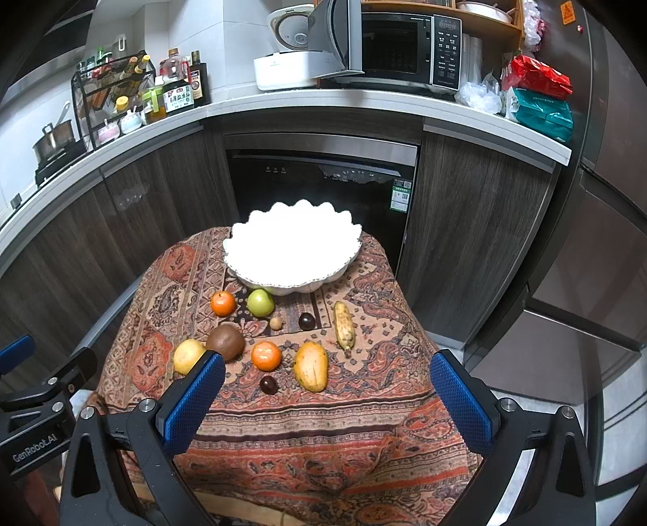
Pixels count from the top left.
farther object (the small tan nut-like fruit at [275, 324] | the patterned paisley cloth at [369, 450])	the small tan nut-like fruit
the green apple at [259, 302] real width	5 cm
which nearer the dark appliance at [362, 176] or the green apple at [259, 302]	the green apple
